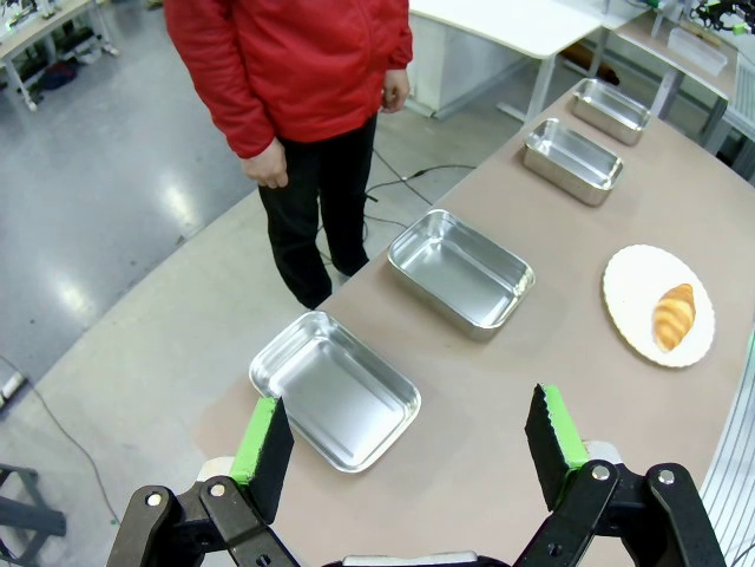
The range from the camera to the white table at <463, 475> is 18.4 inches.
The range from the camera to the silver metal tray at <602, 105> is 34.3 inches.
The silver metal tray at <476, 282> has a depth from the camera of 23.8 inches.
